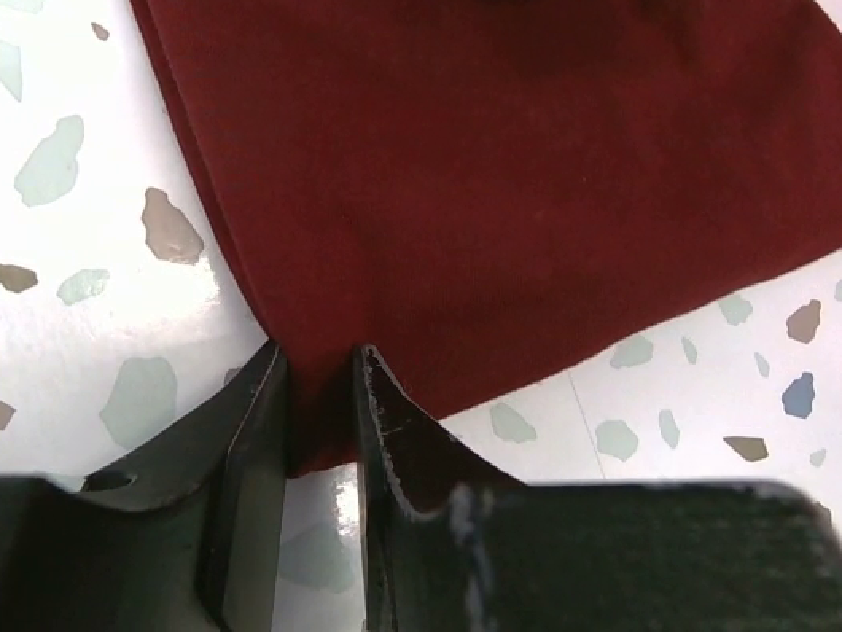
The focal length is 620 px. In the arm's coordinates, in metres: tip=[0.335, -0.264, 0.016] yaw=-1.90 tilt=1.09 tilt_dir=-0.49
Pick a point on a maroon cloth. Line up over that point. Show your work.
Maroon cloth: pixel (478, 161)
Spot straight below the gripper: (321, 357)
Offset right in the picture ≈ 0.043 m
Offset up in the picture ≈ 0.054 m
Picture right, in the arm's axes = (cos(yaw), sin(yaw)) = (cos(-1.90), sin(-1.90)) = (-0.323, -0.946)
Picture up, in the arm's axes = (-sin(yaw), cos(yaw)) = (0.946, -0.323)
Move = offset right · picture right + offset up · picture up = 0.043 · (-0.323, -0.946) + 0.054 · (0.946, -0.323) = (0.037, -0.058) m
Goal = tip + move = (0.335, -0.264) + (0.037, -0.058) = (0.372, -0.322) m
Length of the move = √(0.037² + (-0.058)²) = 0.069 m
Already lined up (within 0.02 m)? 0.069 ≥ 0.02, so no
